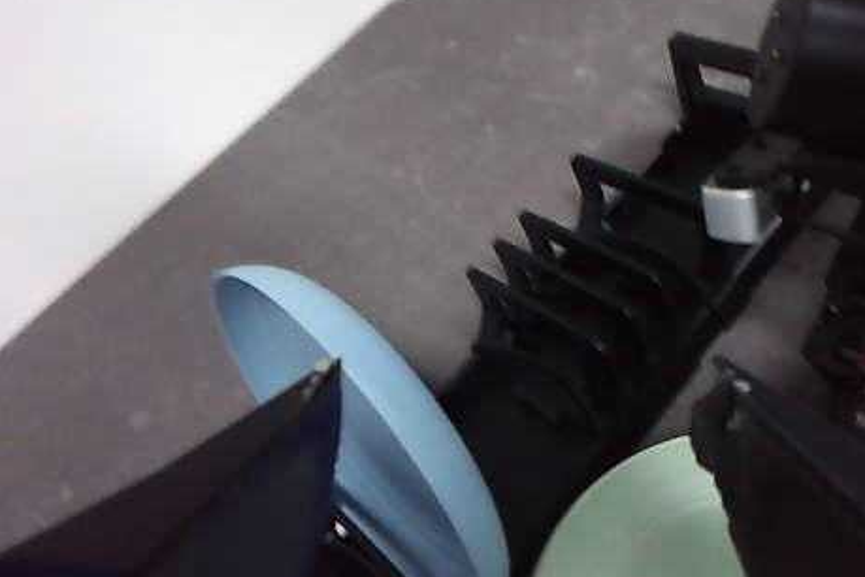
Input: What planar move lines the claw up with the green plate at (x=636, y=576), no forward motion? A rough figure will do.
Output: right 5 centimeters / down 24 centimeters
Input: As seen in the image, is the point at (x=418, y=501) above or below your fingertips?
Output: below
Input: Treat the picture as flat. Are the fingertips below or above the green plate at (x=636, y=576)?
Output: above
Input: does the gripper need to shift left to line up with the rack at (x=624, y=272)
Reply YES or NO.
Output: NO
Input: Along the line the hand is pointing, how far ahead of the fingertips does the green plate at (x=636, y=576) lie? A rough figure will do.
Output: about 22 centimeters
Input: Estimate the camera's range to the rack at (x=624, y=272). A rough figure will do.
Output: about 45 centimeters
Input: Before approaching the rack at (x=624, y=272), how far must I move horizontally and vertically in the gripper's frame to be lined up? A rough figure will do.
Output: right 5 centimeters / down 11 centimeters
